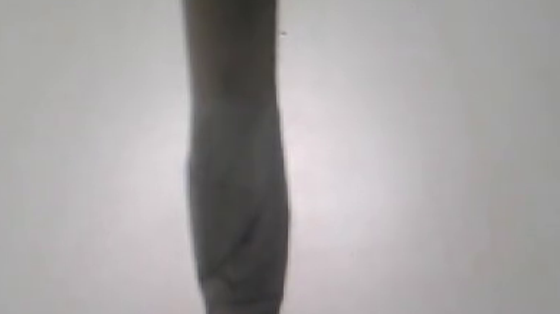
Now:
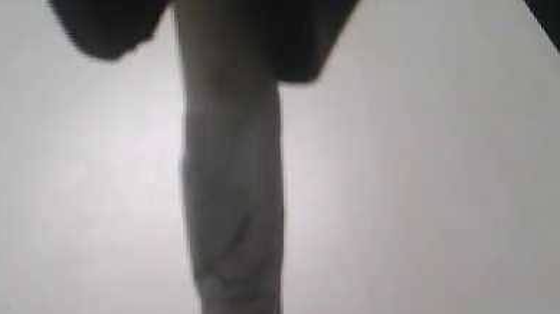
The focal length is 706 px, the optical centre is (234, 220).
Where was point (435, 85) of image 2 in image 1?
[511, 75]
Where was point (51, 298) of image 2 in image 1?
[156, 261]
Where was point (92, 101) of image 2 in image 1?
[185, 90]
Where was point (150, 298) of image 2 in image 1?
hidden
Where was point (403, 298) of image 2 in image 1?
[483, 270]
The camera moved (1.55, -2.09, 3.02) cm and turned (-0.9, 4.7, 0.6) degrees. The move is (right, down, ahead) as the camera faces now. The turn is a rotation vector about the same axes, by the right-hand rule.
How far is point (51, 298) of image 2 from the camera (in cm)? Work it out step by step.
In image 1: (156, 261)
Lens distortion: small
Without the rotation = (156, 261) rotated by (0.9, -4.7, -0.6) degrees = (97, 251)
Disparity in y = 251 - 298 = -47 px
Pixels from centre = 251 - 220 = 31 px
Depth = (focal length × move down - pixels from centre × move ahead) / disparity = (706 × (-2.09) - 31 × 3.02) / (-47) = (-1475.54 - 93.62) / (-47) = -1569.16 / (-47) = 33.4 cm
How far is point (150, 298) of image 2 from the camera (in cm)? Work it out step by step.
In image 1: hidden, so can't triangulate
Depth by eye ≈ 34.3 cm
